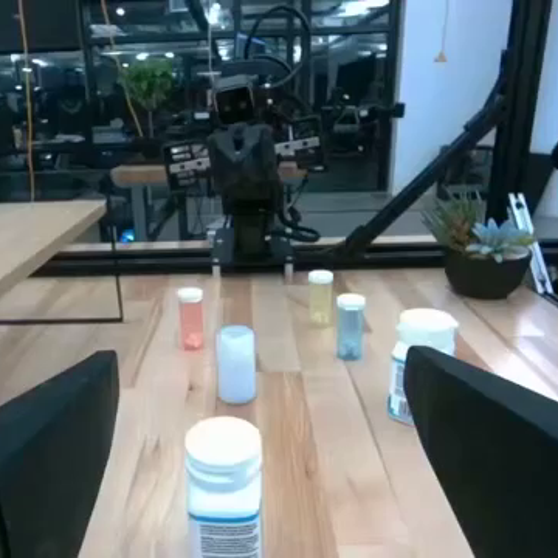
What is the depth gap between the gripper fingertips and the white bottle located at [222, 478], along the approach direction only, in mm? Digits only.
Answer:
94
I need to line up with the white bottle located at [222, 478]. How far sideways, in mm? Digits only. Use signs: + is left.
Answer:
6
Should the gripper go up or down in the onboard camera view so it's aimed squarely at the white bottle located at [222, 478]?
Answer:
down
